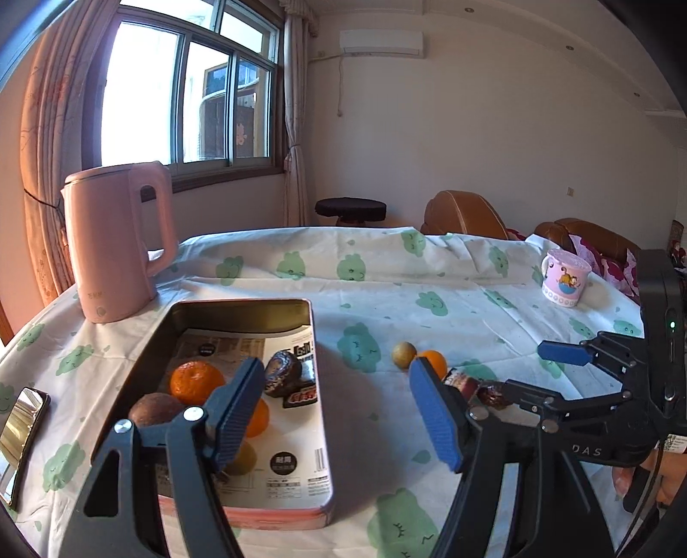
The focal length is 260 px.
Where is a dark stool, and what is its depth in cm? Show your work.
Pixel: (351, 212)
Endpoints: (315, 210), (385, 213)
Span in the image = √((385 − 315)² + (213 − 210)²) = 70 px
Physical span ≈ 57.3 cm
Depth = focal length × physical span ÷ span in the image = 260 × 57.3 ÷ 70 = 212.8 cm
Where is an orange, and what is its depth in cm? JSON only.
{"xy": [194, 380], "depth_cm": 16.6}
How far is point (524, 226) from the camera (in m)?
2.108
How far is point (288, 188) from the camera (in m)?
2.210
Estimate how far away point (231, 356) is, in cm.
24.0
